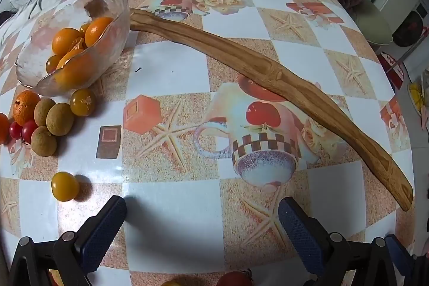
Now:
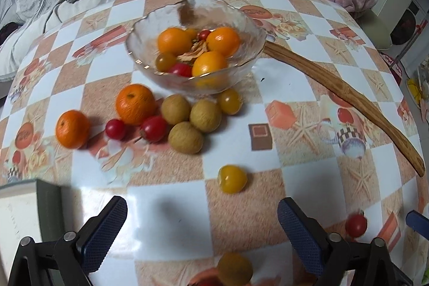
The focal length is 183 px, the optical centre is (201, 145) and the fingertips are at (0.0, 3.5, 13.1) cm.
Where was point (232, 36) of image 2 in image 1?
[104, 25]
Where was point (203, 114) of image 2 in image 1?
[48, 119]
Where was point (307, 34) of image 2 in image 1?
[243, 7]
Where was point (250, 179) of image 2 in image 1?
[88, 189]
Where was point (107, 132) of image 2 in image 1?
[11, 132]
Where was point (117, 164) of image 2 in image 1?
[17, 159]
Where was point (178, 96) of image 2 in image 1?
[42, 101]
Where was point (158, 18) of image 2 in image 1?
[67, 16]
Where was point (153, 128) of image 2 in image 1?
[27, 131]
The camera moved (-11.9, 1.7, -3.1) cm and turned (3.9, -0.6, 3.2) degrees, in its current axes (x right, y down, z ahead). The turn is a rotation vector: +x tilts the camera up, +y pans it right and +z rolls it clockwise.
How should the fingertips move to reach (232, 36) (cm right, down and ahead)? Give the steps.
In image 1: (104, 25)
Lens distortion: too large to triangulate
Depth by eye ≈ 15.3 cm
Right of the camera ≈ 3.0 cm
Down from the camera ≈ -10.6 cm
From the fingertips = (right, down, depth) - fingertips = (3.0, -10.6, 15.3) - (0.0, 3.5, 13.1) = (3.0, -14.1, 2.2) cm
Is that point where the fingertips would close? no
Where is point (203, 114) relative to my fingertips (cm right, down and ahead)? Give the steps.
In image 1: (48, 119)
Lens distortion: too large to triangulate
Depth by eye ≈ 13.9 cm
Right of the camera = (x - centre x) · depth / focal length = (203 - 201) · 13.9 / 183 = 0.2 cm
Down from the camera = (y - centre y) · depth / focal length = (114 - 145) · 13.9 / 183 = -2.4 cm
From the fingertips = (right, down, depth) - fingertips = (0.2, -2.4, 13.9) - (0.0, 3.5, 13.1) = (0.2, -5.9, 0.8) cm
Is that point where the fingertips would close? no
